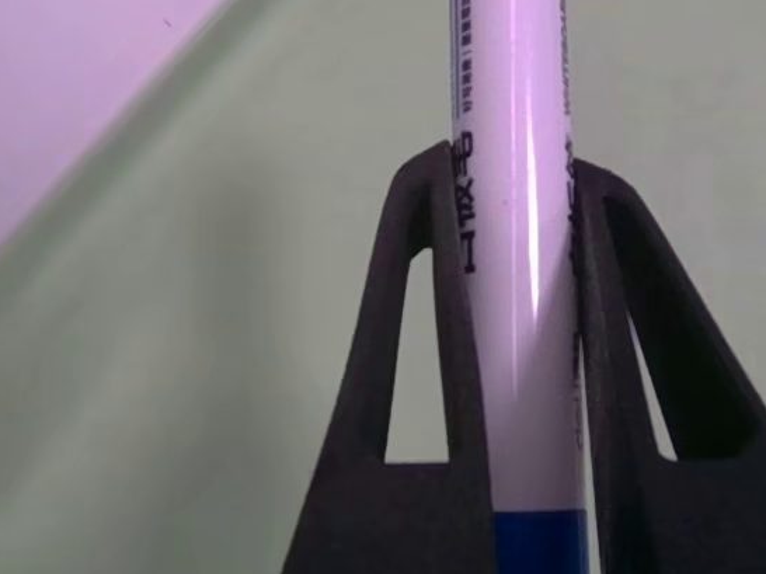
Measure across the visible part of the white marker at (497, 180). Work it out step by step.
Actual span ≈ 1.5 cm
Opposite edges: (454, 183), (571, 176)
Span in the image = sqrt((571 - 454)^2 + (183 - 176)^2) = 117 px
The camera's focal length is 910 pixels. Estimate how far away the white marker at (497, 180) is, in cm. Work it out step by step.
Depth = focal length * actual span / span in the image = 910 * 1.5 / 117 = 11.7 cm
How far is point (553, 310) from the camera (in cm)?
11.0
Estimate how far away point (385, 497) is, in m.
0.079
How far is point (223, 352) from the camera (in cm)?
22.3
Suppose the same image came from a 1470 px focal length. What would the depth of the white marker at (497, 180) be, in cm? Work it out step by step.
Depth = focal length * actual span / span in the image = 1470 * 1.5 / 117 = 18.8 cm
